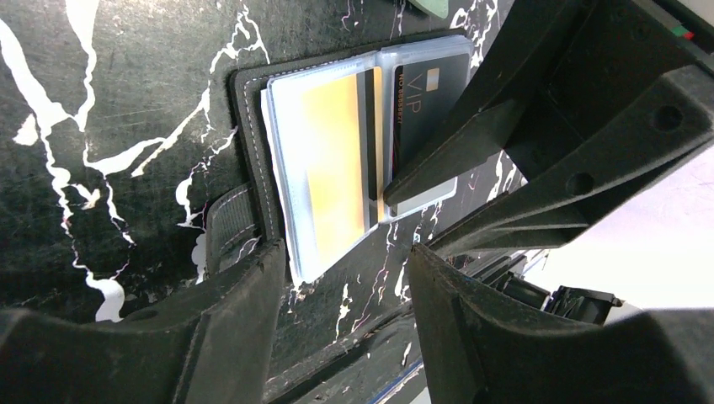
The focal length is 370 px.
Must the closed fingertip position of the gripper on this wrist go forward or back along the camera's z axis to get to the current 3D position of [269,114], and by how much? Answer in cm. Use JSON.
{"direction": "back", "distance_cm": 1.9}

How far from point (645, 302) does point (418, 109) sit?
698 millimetres

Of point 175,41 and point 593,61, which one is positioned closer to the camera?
point 175,41

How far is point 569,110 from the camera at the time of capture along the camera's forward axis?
0.16 m

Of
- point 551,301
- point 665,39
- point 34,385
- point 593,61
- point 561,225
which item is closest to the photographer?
point 34,385

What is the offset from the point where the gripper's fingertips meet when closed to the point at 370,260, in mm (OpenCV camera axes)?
(16, 18, 87)

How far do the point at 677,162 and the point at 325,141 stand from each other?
122mm

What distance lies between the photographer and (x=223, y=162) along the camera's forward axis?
0.442ft

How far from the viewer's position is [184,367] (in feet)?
0.20

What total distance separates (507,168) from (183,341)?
0.38 metres

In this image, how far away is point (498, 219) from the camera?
6.12 inches

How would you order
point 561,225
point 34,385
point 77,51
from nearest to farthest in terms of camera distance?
point 34,385, point 77,51, point 561,225

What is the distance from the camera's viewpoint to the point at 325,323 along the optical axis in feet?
0.73

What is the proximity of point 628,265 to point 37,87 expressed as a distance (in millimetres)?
813

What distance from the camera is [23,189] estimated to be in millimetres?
94

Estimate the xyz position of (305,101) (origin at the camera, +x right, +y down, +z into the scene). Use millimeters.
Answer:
(-17, -39, 137)

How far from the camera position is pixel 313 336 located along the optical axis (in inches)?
8.54

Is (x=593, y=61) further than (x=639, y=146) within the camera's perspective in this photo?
Yes

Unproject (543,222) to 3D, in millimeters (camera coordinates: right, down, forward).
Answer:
(86, 8, 162)

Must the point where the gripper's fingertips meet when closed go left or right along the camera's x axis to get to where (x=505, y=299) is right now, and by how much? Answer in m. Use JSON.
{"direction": "right", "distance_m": 0.041}

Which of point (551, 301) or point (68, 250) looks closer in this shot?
point (68, 250)

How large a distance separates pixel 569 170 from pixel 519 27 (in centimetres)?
6.0

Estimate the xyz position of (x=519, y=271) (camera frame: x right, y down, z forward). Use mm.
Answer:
(264, 103, 566)

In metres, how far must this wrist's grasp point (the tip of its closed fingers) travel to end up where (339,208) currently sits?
0.03

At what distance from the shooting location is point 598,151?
0.13 m

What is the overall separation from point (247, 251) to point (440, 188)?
0.13m

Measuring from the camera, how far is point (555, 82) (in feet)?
0.53
